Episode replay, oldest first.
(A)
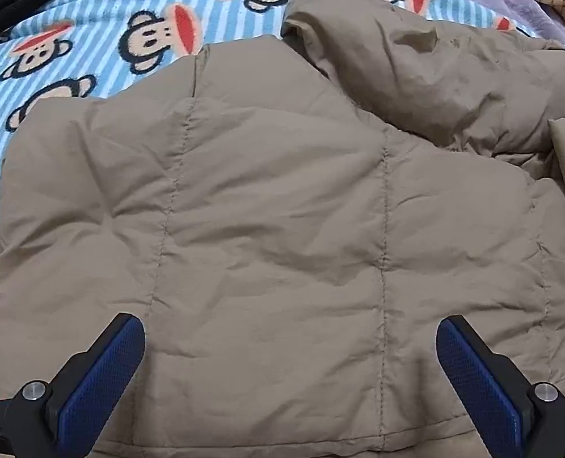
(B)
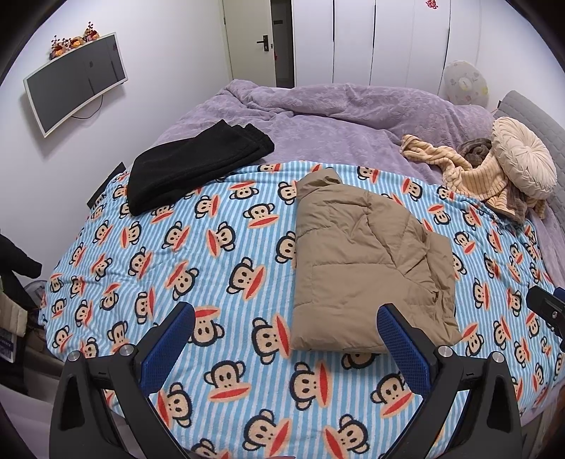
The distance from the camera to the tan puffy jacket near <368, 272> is 30.3 centimetres.
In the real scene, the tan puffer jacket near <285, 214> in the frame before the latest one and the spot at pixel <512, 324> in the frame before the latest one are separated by 12.0 centimetres, point to point.
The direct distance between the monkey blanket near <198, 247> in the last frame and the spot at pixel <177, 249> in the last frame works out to 5.3 centimetres.
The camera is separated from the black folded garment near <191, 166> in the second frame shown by 55.9 centimetres.
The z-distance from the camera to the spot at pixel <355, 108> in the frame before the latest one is 19.3 centimetres.
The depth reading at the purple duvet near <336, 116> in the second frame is 86.1 centimetres.
